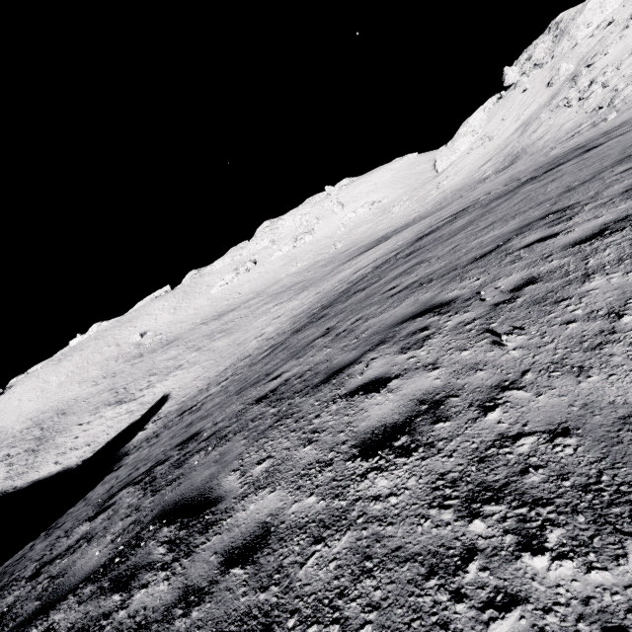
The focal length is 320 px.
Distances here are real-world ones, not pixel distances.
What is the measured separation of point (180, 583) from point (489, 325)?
12.1 ft

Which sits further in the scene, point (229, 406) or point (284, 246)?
point (284, 246)

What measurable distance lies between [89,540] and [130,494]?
1.13m

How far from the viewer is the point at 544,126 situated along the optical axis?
38844 mm

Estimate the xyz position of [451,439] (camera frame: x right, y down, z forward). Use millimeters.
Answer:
(977, 892, 2273)

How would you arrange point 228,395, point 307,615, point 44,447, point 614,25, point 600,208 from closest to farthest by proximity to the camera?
point 307,615 → point 600,208 → point 228,395 → point 44,447 → point 614,25

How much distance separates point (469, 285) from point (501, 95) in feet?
247

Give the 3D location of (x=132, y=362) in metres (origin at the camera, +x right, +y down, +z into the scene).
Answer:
(-30.80, 7.89, 53.12)

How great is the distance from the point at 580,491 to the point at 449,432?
878 mm

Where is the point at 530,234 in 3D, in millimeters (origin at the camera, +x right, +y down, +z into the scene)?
(4060, -1540, 5973)

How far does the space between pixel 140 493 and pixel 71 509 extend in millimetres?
9481

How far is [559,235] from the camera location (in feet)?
16.7

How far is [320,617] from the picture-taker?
1602 millimetres

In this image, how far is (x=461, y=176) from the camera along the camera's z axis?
165 ft

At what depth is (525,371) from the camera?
2.51 metres

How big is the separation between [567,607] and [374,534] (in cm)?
96

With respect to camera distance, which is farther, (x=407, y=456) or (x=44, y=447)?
(x=44, y=447)

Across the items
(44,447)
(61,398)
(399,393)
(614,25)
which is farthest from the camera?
(61,398)

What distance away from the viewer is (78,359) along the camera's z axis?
208 feet

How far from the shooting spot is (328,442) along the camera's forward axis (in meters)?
3.09

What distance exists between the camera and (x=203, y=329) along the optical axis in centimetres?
5112

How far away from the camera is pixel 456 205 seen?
25.8 metres

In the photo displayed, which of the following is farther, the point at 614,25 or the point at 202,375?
the point at 614,25
